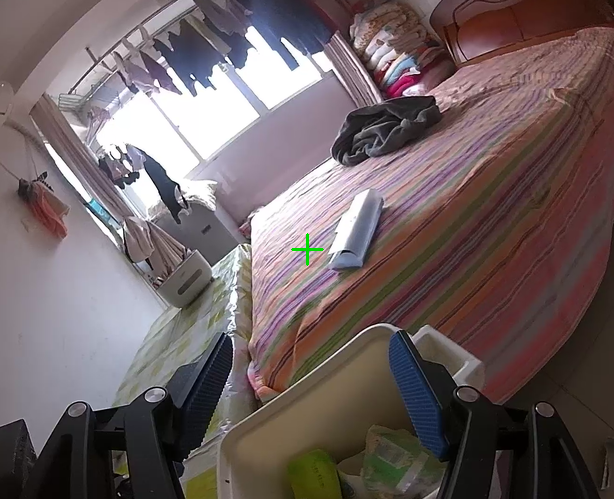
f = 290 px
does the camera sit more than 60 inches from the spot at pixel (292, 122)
Yes
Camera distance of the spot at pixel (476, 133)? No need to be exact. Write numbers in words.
Nineteen inches
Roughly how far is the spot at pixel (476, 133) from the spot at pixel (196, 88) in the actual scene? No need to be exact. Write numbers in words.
Ninety-five inches
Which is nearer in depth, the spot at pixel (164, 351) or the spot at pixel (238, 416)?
The spot at pixel (238, 416)
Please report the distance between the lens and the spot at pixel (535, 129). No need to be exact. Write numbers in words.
Fourteen inches
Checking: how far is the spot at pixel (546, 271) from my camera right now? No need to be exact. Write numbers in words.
Fourteen inches
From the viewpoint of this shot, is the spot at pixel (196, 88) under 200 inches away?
Yes
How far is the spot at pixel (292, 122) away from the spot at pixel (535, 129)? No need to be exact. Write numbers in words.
One hundred two inches
